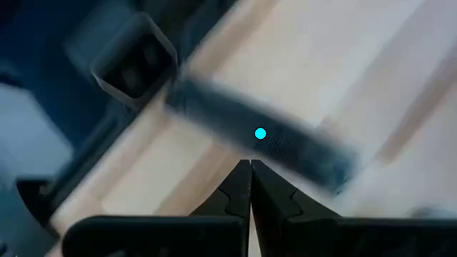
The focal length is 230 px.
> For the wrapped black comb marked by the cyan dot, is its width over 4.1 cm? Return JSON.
{"result": false}
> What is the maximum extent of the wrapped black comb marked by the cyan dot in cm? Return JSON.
{"result_cm": 12.8}
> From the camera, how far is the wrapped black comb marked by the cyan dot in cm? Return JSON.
{"result_cm": 14.6}
